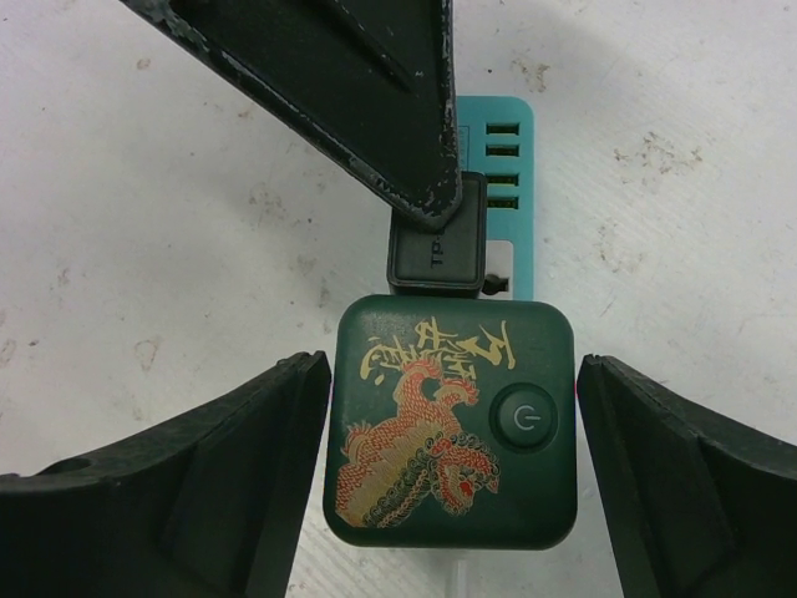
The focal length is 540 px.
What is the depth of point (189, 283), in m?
0.228
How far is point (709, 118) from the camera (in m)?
0.242
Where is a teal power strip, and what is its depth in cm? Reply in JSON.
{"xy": [495, 117], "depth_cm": 21.1}
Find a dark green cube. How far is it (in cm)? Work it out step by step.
Location: (450, 476)
Edge pixels: (448, 547), (455, 299)
Apparent size = sqrt((455 - 448)**2 + (547 - 299)**2) = 248 px
True size ~ 5.4 cm
Distance from the camera = focal length * true size / apparent size = 540 * 5.4 / 248 = 11.8 cm
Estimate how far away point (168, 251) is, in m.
0.232
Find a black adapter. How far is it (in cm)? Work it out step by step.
Location: (435, 261)
Edge pixels: (390, 233), (485, 235)
Apparent size = sqrt((485 - 390)**2 + (235 - 233)**2) = 95 px
True size ~ 2.5 cm
Distance from the camera = focal length * true size / apparent size = 540 * 2.5 / 95 = 14.2 cm
